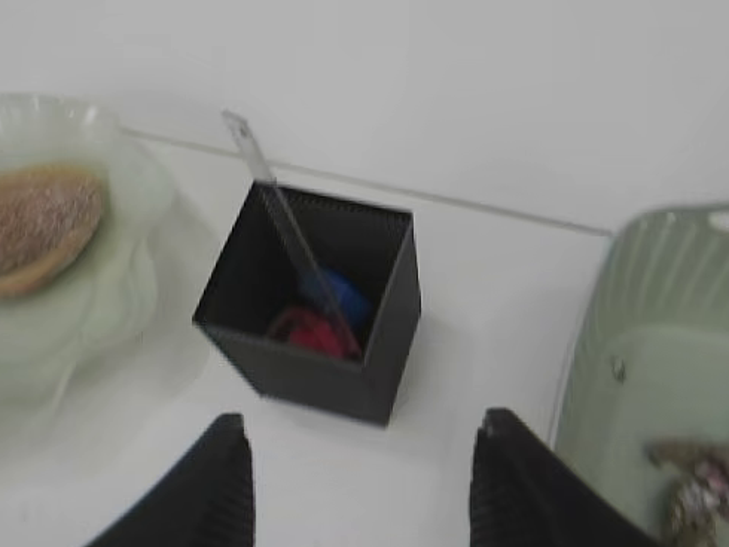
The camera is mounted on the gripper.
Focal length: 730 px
[request] How far ahead of the fingertips, in the direction they point, is the holder at (319, 360)?
[A] 86 centimetres [B] 15 centimetres [C] 26 centimetres [D] 48 centimetres
[reply] [B] 15 centimetres
[request] Does reaching the holder at (319, 360) mean moving the hand left or right?
[A] left [B] right
[reply] [A] left
